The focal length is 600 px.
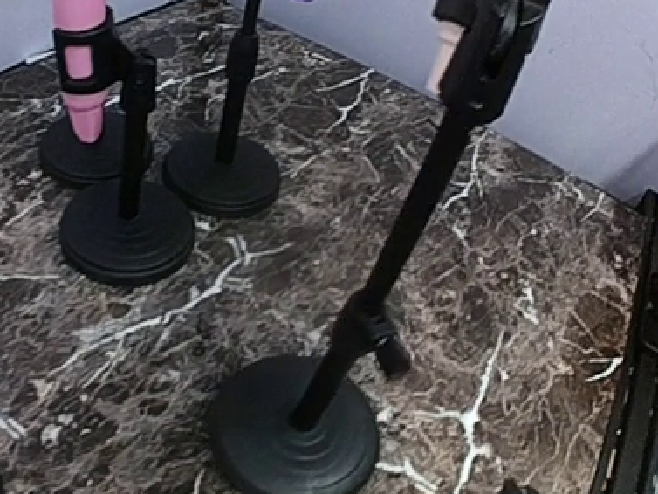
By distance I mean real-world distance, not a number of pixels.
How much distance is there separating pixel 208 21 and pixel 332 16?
0.189 metres

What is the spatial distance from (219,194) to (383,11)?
17.67 inches

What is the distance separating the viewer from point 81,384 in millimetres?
367

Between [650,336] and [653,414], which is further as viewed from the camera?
[650,336]

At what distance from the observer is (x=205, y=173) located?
519 millimetres

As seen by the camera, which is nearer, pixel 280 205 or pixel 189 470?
pixel 189 470

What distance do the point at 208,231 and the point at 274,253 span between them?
59 millimetres

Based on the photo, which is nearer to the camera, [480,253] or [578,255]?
[480,253]

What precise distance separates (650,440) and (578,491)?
0.103 m

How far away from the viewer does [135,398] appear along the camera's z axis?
0.372 m

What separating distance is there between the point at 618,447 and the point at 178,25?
0.712m

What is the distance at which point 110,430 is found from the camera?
1.155 feet

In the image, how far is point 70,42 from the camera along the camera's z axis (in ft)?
1.024

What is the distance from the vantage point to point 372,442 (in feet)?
1.241

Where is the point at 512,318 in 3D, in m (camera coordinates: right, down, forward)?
(0.161, 0.063, 0.510)

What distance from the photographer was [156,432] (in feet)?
1.181

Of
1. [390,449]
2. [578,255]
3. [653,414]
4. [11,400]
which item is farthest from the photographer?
[578,255]

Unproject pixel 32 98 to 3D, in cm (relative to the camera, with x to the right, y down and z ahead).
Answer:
(-31.3, -15.6, 56.7)

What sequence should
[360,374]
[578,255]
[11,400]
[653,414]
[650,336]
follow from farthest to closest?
[578,255]
[650,336]
[653,414]
[360,374]
[11,400]

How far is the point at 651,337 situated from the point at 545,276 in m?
0.124

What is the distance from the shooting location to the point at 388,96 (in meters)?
0.734

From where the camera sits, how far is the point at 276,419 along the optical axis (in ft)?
1.205

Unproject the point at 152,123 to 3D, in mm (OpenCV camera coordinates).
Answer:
(-179, -126, 584)
